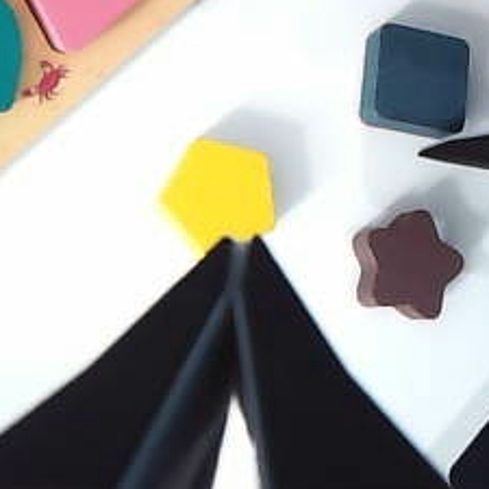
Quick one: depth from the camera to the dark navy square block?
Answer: 303 millimeters
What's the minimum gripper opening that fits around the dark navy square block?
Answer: 32 millimeters
